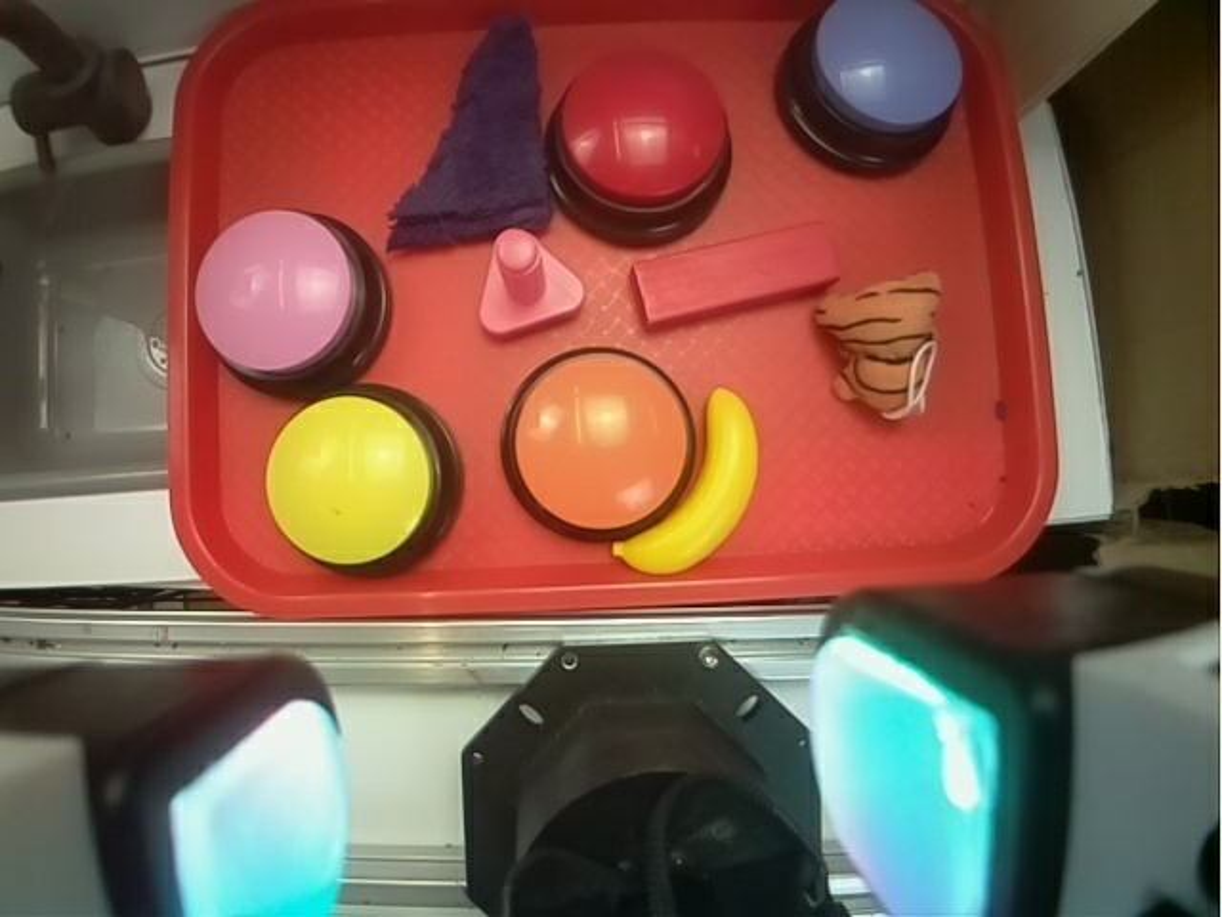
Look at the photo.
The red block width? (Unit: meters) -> 0.031 metres
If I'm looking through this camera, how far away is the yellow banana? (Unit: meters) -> 0.274 metres
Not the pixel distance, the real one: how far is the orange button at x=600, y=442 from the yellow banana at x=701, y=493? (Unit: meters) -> 0.051 metres
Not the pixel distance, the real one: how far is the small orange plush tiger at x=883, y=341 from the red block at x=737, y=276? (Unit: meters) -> 0.069 metres
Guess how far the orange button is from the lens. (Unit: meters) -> 0.261 metres
